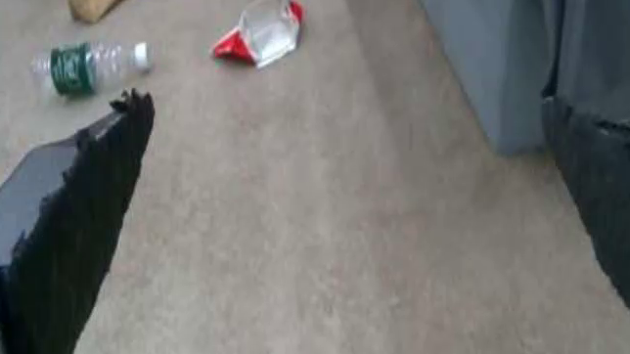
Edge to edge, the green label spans 6cm.
